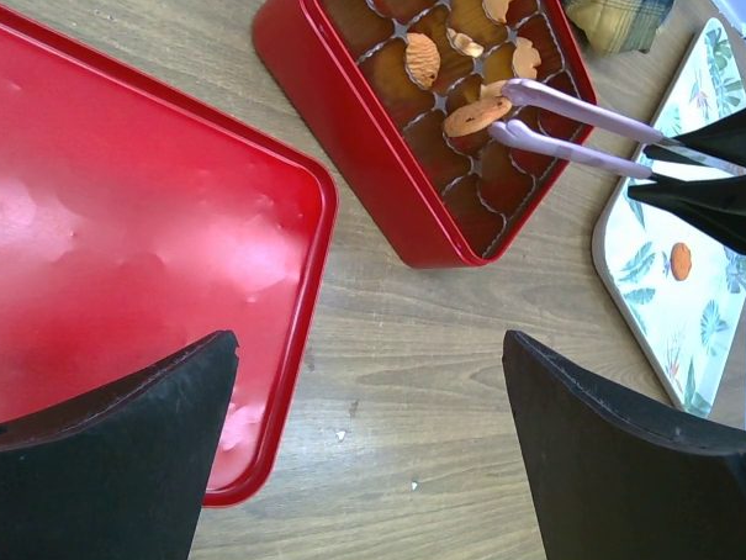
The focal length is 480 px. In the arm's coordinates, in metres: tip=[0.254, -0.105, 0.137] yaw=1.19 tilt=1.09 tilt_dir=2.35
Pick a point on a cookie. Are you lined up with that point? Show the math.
Cookie: pixel (472, 117)
Where the gripper would land if lowered straight down: (230, 332)
Offset right in the image ≈ 0.116 m
Offset up in the image ≈ 0.121 m
Image right, in the arm's axes = (cos(yaw), sin(yaw)) = (cos(1.19), sin(1.19)) = (0.372, 0.928)
Image up, in the arm's axes = (-sin(yaw), cos(yaw)) = (-0.928, 0.372)
Move = offset right × image right + offset up × image up = 0.116 × (0.372, 0.928) + 0.121 × (-0.928, 0.372) = (-0.069, 0.153) m
New position = tip + move = (0.254, -0.105) + (-0.069, 0.153) = (0.185, 0.048) m
Distance to move = √((-0.069)² + 0.153²) = 0.168 m
Lined up (within 0.02 m)? 0.168 ≥ 0.02, so no
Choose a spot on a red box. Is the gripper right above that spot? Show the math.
Red box: pixel (428, 214)
Where the gripper would land if lowered straight down: (230, 332)
Offset right in the image ≈ 0.089 m
Offset up in the image ≈ 0.063 m
Image right, in the arm's axes = (cos(yaw), sin(yaw)) = (cos(1.19), sin(1.19)) = (0.372, 0.928)
Image up, in the arm's axes = (-sin(yaw), cos(yaw)) = (-0.928, 0.372)
Move = offset right × image right + offset up × image up = 0.089 × (0.372, 0.928) + 0.063 × (-0.928, 0.372) = (-0.025, 0.106) m
New position = tip + move = (0.254, -0.105) + (-0.025, 0.106) = (0.229, 0.001) m
Distance to move = √((-0.025)² + 0.106²) = 0.109 m
Lined up (within 0.02 m)? 0.109 ≥ 0.02, so no
